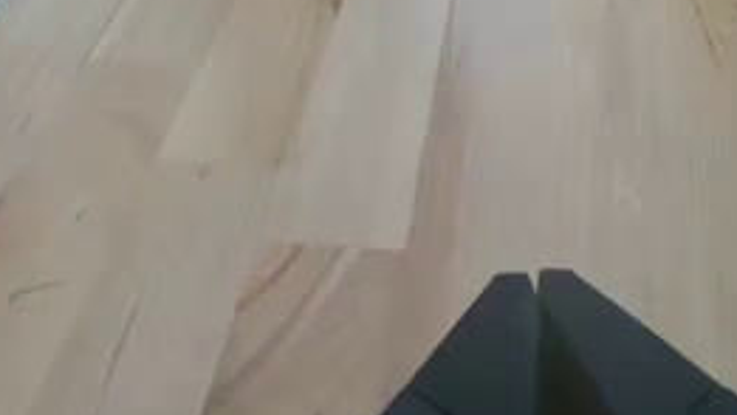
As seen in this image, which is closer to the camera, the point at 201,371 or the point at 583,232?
the point at 201,371

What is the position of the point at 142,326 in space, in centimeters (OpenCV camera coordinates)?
(-6.4, 3.4, 27.4)

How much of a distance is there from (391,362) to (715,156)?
0.454ft

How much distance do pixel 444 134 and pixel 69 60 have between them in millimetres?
154

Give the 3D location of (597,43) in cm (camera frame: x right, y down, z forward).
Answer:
(9.2, -6.6, 35.9)

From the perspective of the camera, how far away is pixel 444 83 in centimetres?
34.5

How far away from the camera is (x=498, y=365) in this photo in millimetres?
78

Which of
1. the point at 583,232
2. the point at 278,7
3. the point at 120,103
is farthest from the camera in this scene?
the point at 278,7

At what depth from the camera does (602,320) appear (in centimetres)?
8.9

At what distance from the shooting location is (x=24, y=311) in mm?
280

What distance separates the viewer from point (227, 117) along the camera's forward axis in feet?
1.112

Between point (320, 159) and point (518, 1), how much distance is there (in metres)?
0.125

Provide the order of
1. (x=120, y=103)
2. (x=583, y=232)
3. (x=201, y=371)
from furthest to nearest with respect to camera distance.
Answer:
(x=120, y=103) → (x=583, y=232) → (x=201, y=371)

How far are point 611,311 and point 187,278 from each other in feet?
0.691

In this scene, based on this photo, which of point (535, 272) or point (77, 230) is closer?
point (535, 272)

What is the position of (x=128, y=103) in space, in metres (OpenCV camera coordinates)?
(-0.088, -0.039, 0.348)

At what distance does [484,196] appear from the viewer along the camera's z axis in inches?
11.89

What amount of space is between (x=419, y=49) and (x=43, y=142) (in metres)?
0.143

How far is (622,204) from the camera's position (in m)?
0.295

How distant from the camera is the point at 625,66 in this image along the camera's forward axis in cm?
34.7

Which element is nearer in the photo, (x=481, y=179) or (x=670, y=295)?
(x=670, y=295)

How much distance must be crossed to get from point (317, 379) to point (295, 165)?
88mm

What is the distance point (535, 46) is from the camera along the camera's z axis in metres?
0.360
